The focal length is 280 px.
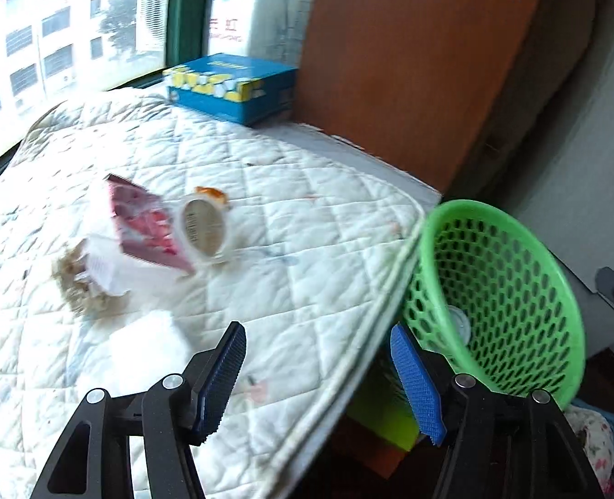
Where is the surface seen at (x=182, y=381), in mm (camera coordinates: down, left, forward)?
(38, 37, 70)

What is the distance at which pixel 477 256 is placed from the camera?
0.360 metres

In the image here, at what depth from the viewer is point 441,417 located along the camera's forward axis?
6.1 centimetres

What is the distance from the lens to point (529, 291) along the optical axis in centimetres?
31.5

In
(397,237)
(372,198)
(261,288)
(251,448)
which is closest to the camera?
(251,448)

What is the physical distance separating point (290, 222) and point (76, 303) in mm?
235

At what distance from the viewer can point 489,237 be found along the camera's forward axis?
0.334 meters

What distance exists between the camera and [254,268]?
26.4 centimetres

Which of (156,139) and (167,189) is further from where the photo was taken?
(156,139)

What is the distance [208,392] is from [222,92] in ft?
1.471

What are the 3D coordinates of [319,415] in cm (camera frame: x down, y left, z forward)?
(12.8, -0.9, 19.1)

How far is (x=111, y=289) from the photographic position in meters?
0.167

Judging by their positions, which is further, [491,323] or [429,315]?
[491,323]

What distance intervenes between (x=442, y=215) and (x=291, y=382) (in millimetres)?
223

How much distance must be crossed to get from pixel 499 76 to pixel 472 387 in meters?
0.375

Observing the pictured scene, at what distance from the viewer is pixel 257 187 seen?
338 mm

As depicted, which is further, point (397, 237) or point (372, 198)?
point (372, 198)

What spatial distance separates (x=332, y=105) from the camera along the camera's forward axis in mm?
414

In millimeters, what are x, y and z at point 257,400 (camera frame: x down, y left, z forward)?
(114, 39, 189)

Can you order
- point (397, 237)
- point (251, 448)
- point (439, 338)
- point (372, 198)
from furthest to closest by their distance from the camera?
point (372, 198)
point (397, 237)
point (439, 338)
point (251, 448)

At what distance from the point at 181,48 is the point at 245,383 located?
0.813 m

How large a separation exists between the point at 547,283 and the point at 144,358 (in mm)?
476

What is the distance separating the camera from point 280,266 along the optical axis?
271 millimetres
